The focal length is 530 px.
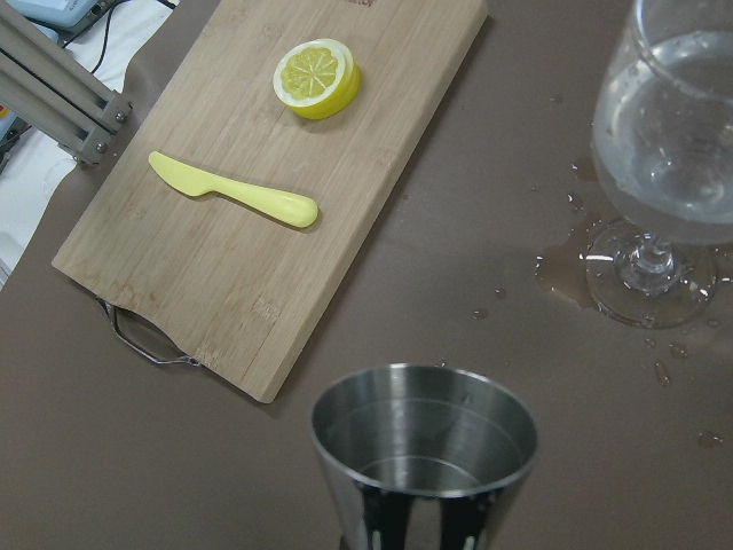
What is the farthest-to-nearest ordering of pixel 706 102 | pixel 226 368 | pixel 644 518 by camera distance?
pixel 226 368 > pixel 644 518 > pixel 706 102

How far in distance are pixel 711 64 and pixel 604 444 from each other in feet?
0.667

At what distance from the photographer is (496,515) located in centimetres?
14.5

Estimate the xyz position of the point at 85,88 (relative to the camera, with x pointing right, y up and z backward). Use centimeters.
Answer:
(-23.9, 16.1, -45.1)

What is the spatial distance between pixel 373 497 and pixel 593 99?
12.52 inches

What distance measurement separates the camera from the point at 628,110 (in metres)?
0.166

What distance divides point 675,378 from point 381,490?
0.734ft

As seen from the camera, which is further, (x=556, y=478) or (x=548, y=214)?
(x=548, y=214)

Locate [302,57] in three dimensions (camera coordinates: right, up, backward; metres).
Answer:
(-0.048, 0.166, -0.401)

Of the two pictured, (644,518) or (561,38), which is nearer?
(644,518)

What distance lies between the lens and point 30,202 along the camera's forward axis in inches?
25.85

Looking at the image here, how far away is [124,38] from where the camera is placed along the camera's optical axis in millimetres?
691

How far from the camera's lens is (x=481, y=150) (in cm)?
37.0

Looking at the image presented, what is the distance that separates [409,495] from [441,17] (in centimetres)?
36.6

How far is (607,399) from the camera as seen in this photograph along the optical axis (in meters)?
0.297

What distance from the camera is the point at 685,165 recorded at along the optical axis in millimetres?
164

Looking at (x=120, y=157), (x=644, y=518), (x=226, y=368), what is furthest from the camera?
(x=120, y=157)

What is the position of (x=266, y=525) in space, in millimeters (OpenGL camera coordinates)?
(-63, -155, -334)

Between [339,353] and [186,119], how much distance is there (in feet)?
0.804

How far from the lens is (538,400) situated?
0.308 m

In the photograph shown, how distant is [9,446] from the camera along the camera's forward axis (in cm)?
41.6

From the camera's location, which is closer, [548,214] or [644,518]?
[644,518]

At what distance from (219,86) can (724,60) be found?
1.251 ft
